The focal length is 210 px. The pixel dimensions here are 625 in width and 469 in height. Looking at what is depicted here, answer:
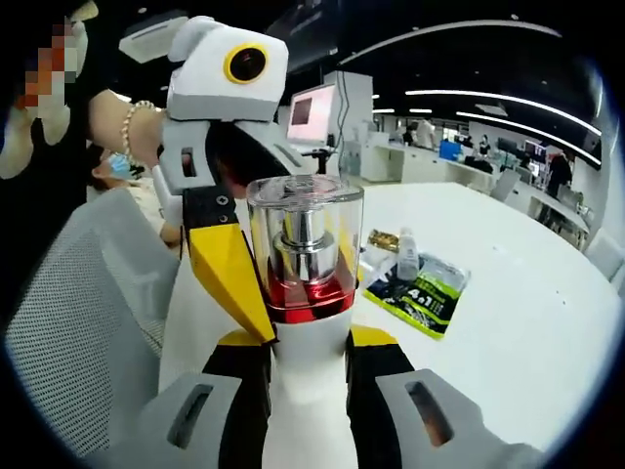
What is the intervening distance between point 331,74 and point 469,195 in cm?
470.9

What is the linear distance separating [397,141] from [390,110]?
1715 mm

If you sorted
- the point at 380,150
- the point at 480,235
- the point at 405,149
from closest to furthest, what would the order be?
the point at 480,235 < the point at 405,149 < the point at 380,150

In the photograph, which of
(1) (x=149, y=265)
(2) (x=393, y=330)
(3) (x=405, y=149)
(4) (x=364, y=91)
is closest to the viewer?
(2) (x=393, y=330)

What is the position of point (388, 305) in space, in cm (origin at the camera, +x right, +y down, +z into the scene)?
(9.6, 8.4, 22.8)

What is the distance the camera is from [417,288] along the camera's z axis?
244mm

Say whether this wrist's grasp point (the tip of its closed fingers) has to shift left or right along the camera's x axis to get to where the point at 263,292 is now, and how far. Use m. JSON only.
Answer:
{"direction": "left", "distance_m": 0.029}

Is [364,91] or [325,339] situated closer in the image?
[325,339]

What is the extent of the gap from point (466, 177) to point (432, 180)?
53.9 centimetres

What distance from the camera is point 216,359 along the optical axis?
0.069 m

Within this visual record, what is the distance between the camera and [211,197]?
0.265ft

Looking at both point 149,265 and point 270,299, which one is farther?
point 149,265

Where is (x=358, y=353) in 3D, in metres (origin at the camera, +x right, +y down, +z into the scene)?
(0.021, 0.049, 0.075)

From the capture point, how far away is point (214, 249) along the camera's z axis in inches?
2.77

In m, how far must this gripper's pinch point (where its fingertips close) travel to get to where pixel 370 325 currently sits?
0.106

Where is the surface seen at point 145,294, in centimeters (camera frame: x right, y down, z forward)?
(-25.6, 9.1, 23.9)

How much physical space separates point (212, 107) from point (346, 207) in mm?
102

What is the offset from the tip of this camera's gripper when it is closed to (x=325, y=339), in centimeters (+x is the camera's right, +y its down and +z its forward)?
(-0.4, -1.2, -4.9)

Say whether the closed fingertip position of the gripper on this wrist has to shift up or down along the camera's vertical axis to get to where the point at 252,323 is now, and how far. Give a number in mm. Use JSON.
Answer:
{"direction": "up", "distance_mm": 24}

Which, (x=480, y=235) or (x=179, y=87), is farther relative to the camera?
(x=480, y=235)

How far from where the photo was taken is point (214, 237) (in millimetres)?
72

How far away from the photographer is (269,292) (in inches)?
2.89

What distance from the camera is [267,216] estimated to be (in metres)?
0.064

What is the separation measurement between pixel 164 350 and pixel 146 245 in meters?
0.187

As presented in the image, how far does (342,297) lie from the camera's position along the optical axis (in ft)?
0.248

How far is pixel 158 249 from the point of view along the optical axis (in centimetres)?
28.9

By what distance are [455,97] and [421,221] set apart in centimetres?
583.1
